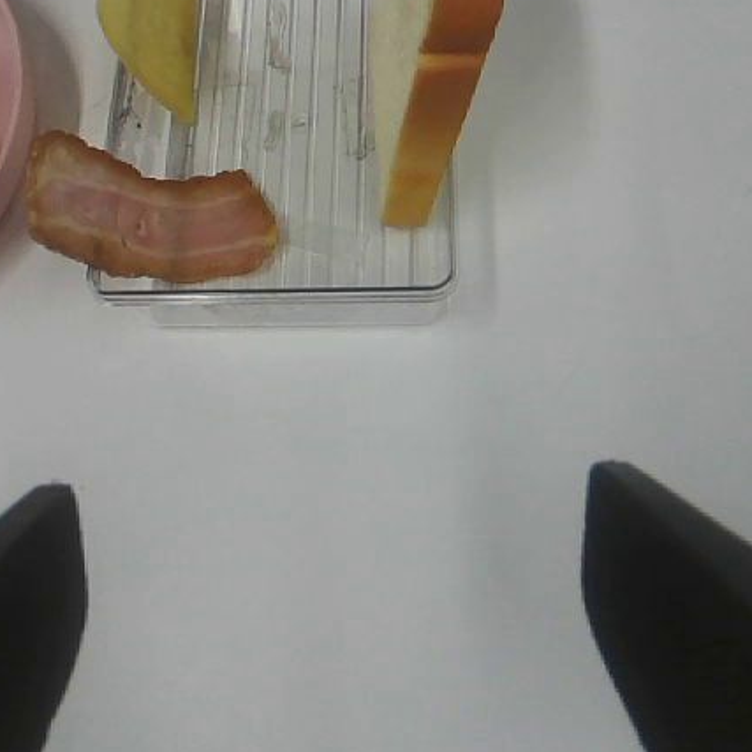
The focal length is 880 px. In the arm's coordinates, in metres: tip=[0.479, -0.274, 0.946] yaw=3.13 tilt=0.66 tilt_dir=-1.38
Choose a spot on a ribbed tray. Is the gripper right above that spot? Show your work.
Ribbed tray: at (286, 113)
Where the gripper would land: (390, 553)
Error right in the picture ≈ -0.044 m
Error up in the picture ≈ 0.191 m
Picture right, in the arm's axes = (cos(yaw), sin(yaw)) = (cos(3.13), sin(3.13)) = (-1.000, 0.012)
Picture up, in the arm's axes = (-sin(yaw), cos(yaw)) = (-0.012, -1.000)
Move = error right × picture right + error up × picture up = -0.044 × (-1.000, 0.012) + 0.191 × (-0.012, -1.000) = (0.042, -0.192) m
Target = tip + move = (0.479, -0.274) + (0.042, -0.192) = (0.521, -0.466) m
Distance to move = √(0.042² + (-0.192)²) = 0.197 m
Lined up (within 0.02 m)? 0.197 ≥ 0.02, so no
